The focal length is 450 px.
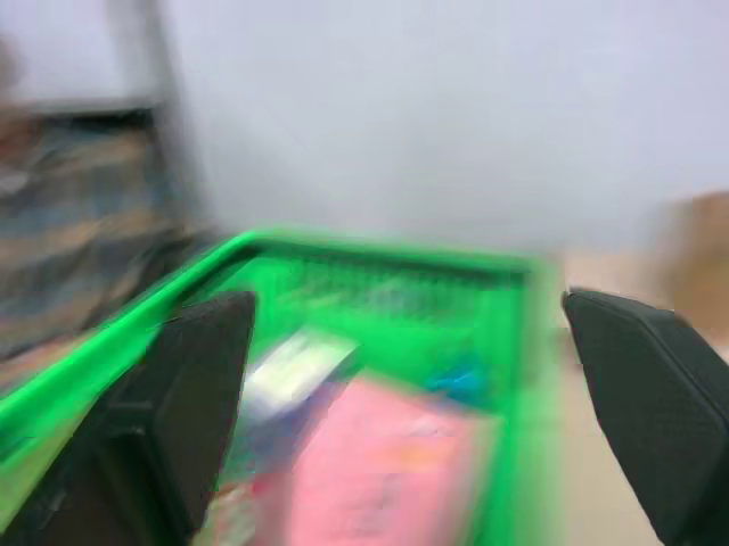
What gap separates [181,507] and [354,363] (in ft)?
0.92

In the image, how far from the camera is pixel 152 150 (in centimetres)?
87.8

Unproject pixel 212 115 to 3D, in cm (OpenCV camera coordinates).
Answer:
(-28.3, -29.2, 82.6)

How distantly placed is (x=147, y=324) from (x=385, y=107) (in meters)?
0.60

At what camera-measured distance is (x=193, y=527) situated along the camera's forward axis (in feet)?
0.22

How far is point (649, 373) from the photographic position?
70 mm

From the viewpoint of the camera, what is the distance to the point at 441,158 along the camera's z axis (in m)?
0.79

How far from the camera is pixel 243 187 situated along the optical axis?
0.86 metres

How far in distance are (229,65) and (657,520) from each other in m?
0.88

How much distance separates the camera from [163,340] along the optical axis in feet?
0.23

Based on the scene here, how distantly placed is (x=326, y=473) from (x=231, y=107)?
2.434 ft

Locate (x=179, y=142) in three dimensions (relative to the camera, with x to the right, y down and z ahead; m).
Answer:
(-0.357, -0.251, 0.858)

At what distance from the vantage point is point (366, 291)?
14.95 inches

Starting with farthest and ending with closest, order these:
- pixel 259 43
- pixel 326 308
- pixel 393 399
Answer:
pixel 259 43
pixel 326 308
pixel 393 399

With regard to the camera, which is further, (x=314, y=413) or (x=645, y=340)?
(x=314, y=413)

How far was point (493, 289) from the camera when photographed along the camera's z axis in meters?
0.33

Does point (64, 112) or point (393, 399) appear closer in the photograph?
point (393, 399)
